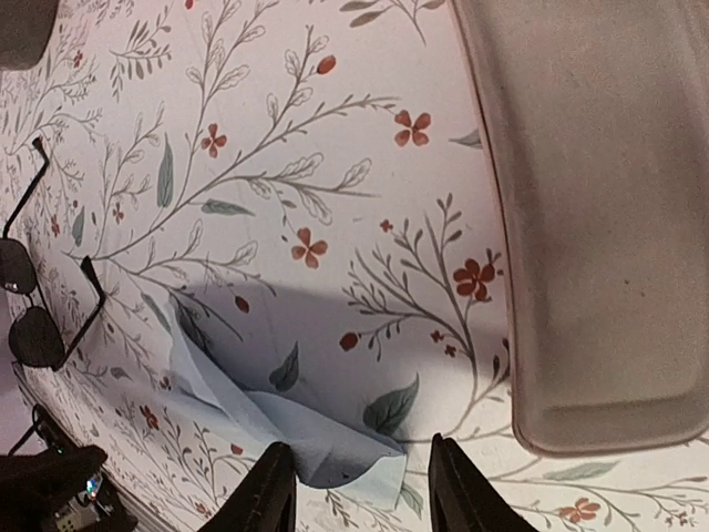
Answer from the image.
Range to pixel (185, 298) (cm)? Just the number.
16.7
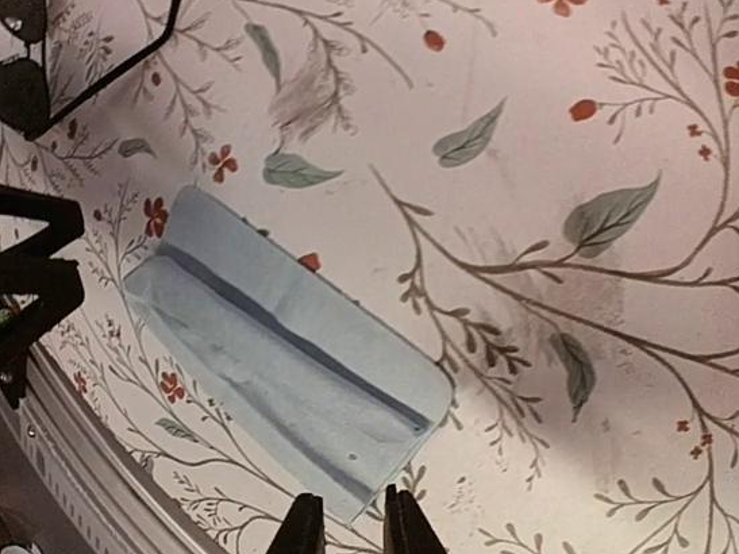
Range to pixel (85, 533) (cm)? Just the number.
26.4
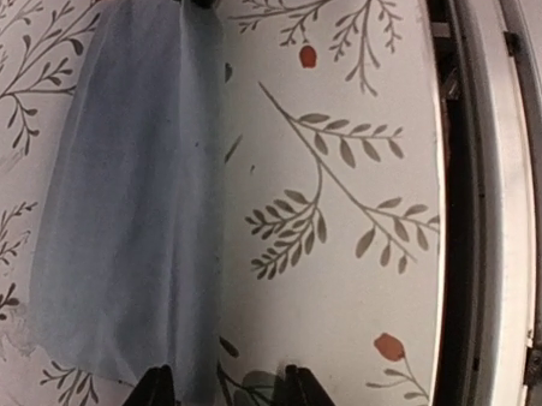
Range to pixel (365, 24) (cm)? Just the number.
12.1
